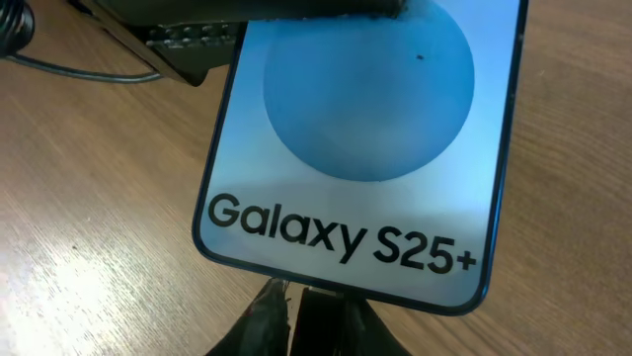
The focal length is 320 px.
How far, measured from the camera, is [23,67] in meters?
0.478

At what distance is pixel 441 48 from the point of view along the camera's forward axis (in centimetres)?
8.2

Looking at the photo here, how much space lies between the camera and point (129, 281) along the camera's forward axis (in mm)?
299

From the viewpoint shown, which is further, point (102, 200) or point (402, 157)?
point (102, 200)

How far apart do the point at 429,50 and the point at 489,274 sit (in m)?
0.057

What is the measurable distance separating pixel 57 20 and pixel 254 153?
0.629 m

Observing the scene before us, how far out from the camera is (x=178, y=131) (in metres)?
0.361

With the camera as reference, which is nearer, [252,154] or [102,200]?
[252,154]

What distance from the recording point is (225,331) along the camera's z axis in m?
0.262

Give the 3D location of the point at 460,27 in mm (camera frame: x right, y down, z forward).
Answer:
(38, -39, 82)

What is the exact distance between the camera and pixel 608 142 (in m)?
0.258

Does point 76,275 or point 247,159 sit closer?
point 247,159

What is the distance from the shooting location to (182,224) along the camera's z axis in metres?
0.311

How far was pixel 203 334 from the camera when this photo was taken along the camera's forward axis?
264 mm

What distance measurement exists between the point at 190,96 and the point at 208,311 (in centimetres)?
24.3

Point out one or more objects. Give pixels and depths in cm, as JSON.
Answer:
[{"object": "table", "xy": [89, 228], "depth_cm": 33.3}, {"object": "phone", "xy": [355, 148], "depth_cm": 8.1}]

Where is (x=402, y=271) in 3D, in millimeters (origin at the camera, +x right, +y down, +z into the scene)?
(21, 22, 76)

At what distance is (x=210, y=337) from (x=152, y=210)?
141 mm
